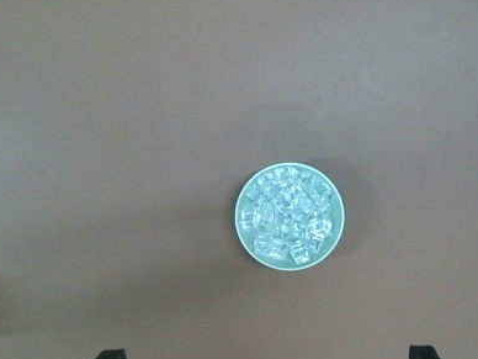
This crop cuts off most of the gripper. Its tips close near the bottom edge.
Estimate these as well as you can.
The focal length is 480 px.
Question: Which side of the fingers is the green bowl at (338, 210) on, and how far over, in millimeters?
Answer: Right by 62 mm.

Question: Measured only along the gripper's pointing direction, how far away from the fingertips is the green bowl, in millimeters?
Answer: ~435 mm.

